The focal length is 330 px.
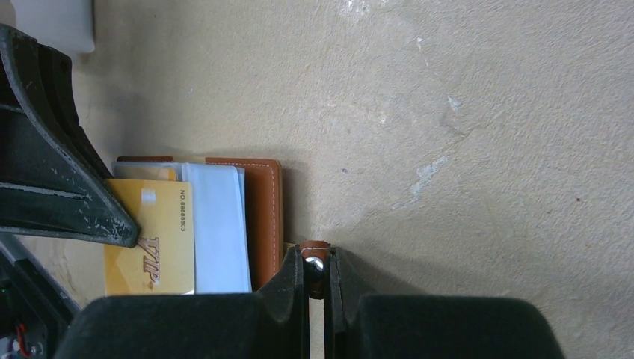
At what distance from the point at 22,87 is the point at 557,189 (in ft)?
0.773

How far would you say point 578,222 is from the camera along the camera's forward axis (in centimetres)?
10.4

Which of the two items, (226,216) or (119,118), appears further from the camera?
(119,118)

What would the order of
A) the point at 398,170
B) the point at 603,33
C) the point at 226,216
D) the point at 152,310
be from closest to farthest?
the point at 152,310, the point at 603,33, the point at 398,170, the point at 226,216

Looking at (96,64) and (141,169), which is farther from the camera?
(96,64)

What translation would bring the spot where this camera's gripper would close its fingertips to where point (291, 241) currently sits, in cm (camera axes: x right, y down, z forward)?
(-1.4, 0.3, 1.9)

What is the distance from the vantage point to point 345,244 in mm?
150

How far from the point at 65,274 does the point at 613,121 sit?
441 millimetres

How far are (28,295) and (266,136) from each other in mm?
396

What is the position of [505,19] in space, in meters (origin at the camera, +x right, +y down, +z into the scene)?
(0.062, -0.056, 0.109)

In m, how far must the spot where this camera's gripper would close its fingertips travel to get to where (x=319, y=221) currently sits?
0.012

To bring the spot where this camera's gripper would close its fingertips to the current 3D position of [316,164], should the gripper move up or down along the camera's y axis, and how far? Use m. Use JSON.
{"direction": "up", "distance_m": 0.036}

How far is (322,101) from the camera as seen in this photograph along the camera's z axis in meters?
0.150

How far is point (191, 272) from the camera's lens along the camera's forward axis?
0.187 metres

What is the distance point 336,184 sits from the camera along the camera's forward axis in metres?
0.150

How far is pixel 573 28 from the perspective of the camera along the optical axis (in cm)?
10.0

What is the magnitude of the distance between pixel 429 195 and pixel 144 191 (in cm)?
15.8

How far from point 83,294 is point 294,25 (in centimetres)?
33.0

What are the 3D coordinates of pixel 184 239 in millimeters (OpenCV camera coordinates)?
(-80, 32, 186)

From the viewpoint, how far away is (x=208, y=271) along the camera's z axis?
178mm

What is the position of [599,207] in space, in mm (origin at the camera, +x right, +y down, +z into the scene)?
(87, 7, 100)

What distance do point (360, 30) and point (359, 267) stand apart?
10.3cm

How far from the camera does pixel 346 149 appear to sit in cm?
14.5

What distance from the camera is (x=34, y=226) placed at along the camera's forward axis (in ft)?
0.575

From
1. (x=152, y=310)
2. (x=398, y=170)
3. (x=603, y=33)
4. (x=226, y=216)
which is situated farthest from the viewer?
(x=226, y=216)

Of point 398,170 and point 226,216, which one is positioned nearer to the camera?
point 398,170

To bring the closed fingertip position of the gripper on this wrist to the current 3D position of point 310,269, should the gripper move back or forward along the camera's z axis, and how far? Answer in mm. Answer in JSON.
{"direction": "back", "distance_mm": 46}
